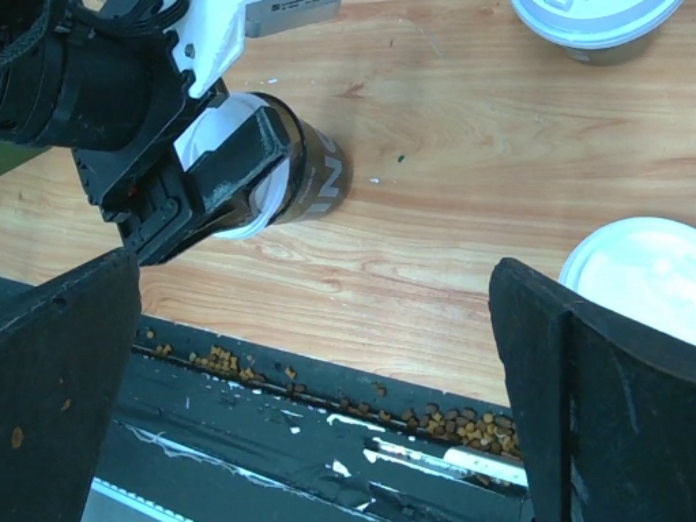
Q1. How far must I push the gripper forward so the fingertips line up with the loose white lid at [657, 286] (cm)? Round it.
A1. 8cm or so.

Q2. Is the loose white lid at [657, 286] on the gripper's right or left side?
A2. Hmm, right.

